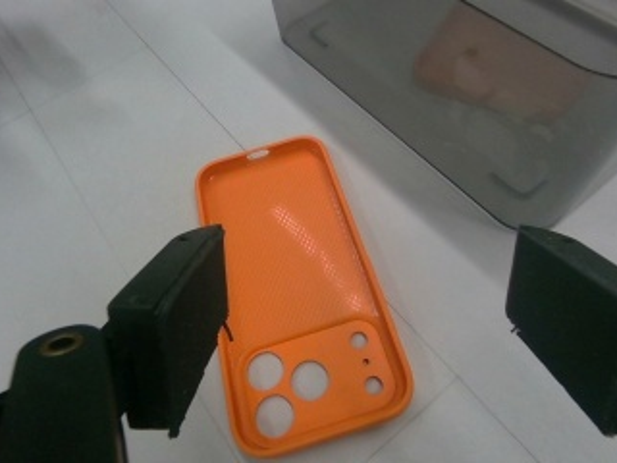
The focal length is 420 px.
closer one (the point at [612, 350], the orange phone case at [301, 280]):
The point at [612, 350].
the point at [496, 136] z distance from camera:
16.7 cm.
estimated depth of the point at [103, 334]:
6.9 cm.
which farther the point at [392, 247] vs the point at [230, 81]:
The point at [230, 81].
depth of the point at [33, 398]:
5.5 cm.
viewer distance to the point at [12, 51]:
33.0 cm.
